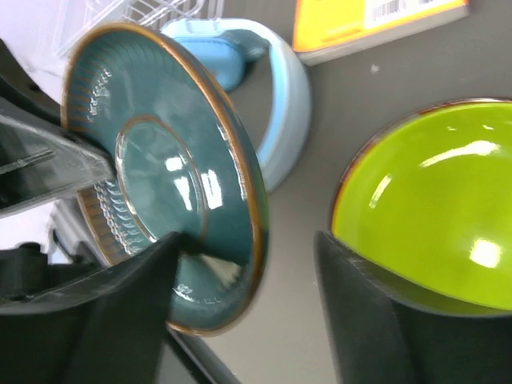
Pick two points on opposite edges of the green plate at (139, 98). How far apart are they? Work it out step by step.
True span ~ 12.4 cm
Opposite edges: (96, 28), (234, 320)
Span in the image = sqrt((234 - 96)**2 + (320 - 28)**2) = 323 px
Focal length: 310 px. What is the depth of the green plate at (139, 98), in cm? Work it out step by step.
Distance from the camera = focal length * true span / span in the image = 310 * 12.4 / 323 = 11.9 cm
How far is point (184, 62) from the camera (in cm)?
10.0
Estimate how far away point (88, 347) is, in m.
0.064
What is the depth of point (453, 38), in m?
0.214
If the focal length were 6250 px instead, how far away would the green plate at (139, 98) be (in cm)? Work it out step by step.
Distance from the camera = focal length * true span / span in the image = 6250 * 12.4 / 323 = 239.9 cm
